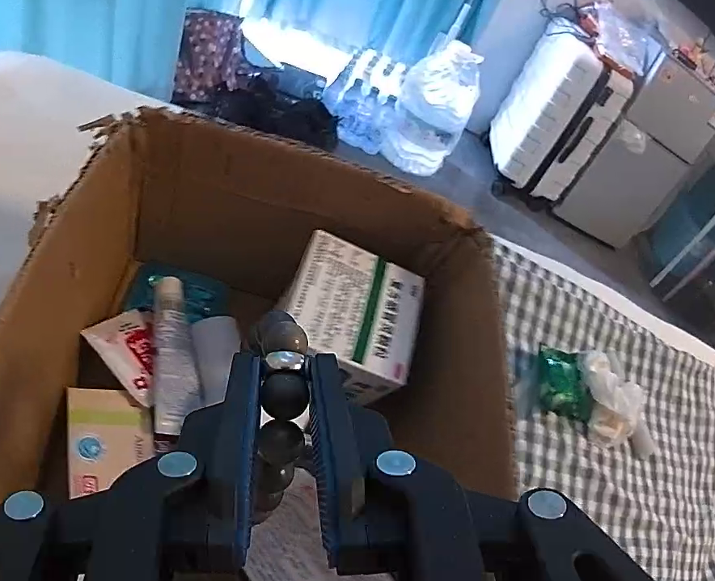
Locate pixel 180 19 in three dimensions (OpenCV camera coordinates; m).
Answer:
(-0.445, -0.704, 1.097)

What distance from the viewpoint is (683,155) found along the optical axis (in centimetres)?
156.7

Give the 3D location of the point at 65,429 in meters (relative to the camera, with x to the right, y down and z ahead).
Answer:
(-0.165, 0.085, 0.245)

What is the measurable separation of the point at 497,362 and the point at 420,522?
0.640 ft

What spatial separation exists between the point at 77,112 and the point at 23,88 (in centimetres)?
7.3

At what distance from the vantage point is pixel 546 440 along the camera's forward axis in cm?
41.5

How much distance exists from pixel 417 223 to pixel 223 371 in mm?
147

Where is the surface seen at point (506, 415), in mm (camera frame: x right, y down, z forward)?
(74, 61, 231)

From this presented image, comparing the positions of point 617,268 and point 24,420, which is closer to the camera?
point 24,420

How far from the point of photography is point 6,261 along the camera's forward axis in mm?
301

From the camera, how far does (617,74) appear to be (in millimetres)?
1394

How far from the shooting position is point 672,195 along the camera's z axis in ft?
6.59

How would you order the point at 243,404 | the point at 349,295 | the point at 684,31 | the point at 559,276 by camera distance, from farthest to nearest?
1. the point at 684,31
2. the point at 559,276
3. the point at 349,295
4. the point at 243,404

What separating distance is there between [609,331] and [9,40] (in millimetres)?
941

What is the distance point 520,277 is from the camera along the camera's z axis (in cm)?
47.4

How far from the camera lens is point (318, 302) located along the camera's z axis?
0.28 m

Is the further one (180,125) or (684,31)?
(684,31)

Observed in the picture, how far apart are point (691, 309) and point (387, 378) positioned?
231.1 centimetres

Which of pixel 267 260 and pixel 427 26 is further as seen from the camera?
pixel 427 26

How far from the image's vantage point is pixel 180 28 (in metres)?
1.12

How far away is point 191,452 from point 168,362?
220 millimetres

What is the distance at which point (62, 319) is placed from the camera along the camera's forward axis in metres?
0.22

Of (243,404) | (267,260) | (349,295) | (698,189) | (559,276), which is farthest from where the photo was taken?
(698,189)
